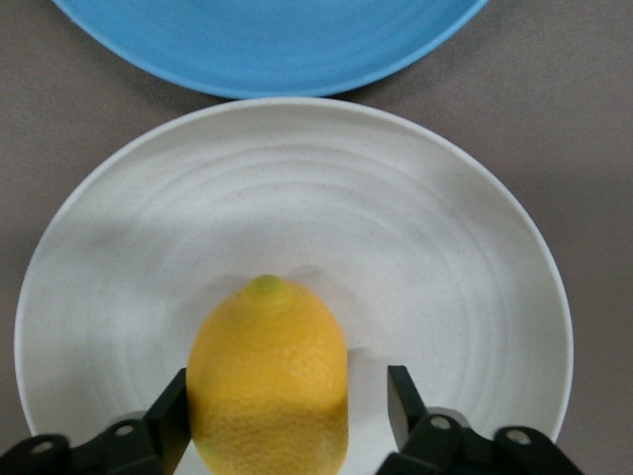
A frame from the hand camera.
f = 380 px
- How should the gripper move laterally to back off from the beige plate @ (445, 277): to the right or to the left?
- Left.
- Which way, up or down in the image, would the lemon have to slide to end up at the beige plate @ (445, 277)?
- Up.
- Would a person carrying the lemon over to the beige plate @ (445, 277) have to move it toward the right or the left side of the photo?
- Right.
